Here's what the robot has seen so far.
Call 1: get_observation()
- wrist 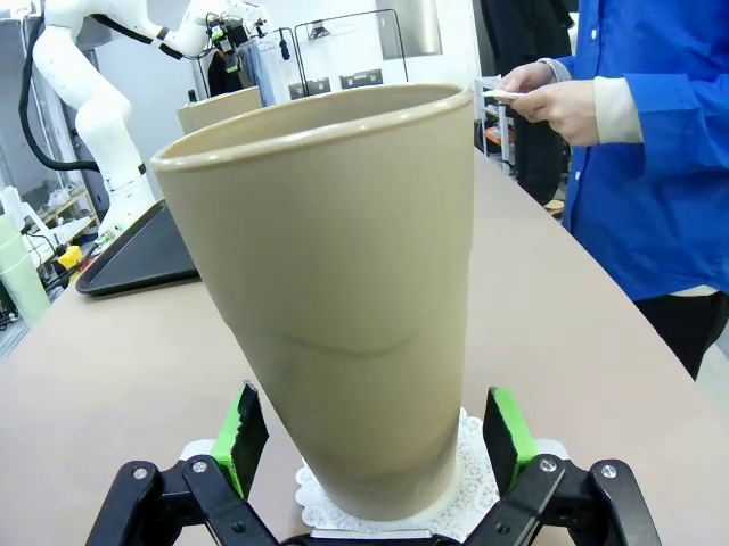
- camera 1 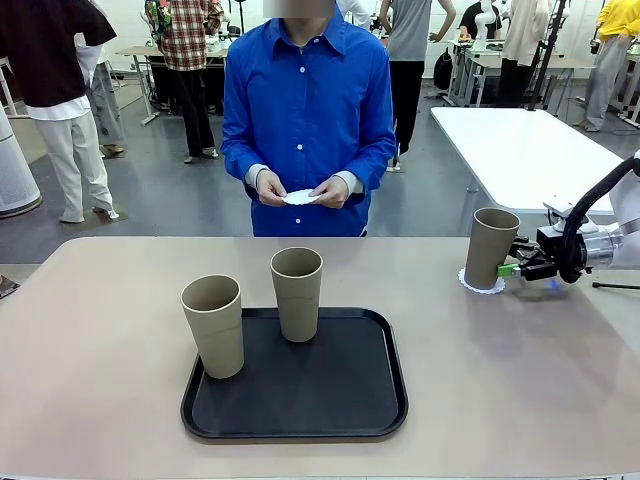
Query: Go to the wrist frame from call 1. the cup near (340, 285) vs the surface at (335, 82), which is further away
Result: surface at (335, 82)
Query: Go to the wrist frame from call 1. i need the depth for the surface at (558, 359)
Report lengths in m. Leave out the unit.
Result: 0.217
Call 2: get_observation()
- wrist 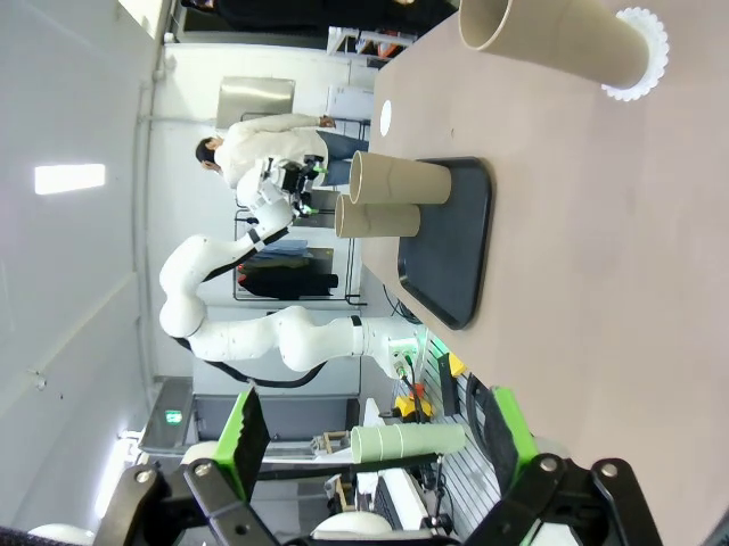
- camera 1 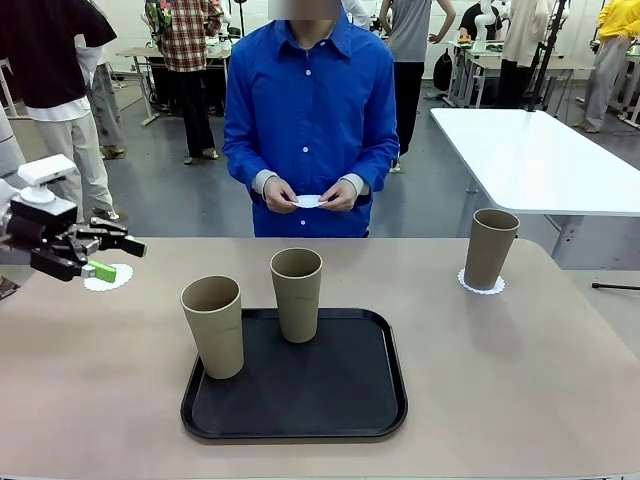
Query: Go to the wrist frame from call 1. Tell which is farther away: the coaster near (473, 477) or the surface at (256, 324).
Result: coaster near (473, 477)
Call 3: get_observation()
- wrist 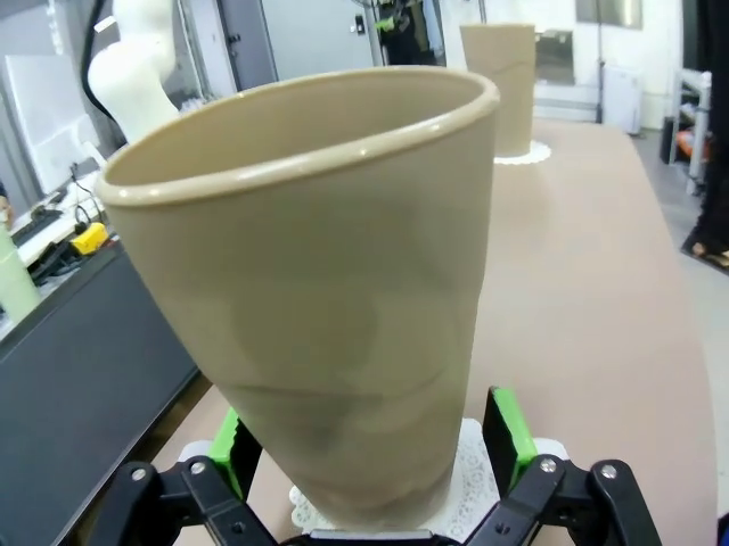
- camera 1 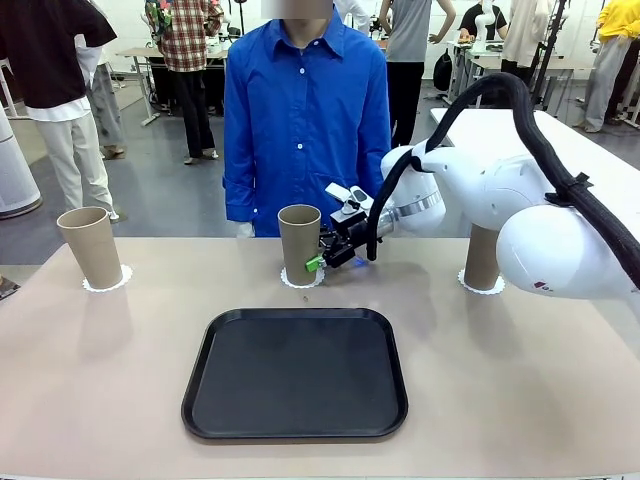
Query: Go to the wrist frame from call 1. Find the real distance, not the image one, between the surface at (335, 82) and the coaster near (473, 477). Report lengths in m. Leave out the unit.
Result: 4.172
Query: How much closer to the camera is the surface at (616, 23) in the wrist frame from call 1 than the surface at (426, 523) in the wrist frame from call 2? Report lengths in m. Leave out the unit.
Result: 0.533
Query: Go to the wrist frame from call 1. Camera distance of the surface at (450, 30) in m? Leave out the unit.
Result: 3.584
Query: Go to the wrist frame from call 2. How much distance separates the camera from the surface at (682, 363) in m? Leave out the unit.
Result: 0.255
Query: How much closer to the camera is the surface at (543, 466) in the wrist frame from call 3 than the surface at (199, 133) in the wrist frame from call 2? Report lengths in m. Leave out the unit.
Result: 3.792
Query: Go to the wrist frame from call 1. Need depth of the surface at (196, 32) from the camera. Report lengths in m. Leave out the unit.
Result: 0.874
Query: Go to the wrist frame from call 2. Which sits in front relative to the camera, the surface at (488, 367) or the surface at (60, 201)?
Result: surface at (488, 367)
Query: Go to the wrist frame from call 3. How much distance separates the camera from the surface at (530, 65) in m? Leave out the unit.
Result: 0.382
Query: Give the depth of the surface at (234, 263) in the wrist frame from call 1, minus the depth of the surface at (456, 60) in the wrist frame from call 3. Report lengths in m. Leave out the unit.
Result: -3.231
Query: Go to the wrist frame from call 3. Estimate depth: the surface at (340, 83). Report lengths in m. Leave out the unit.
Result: 0.106
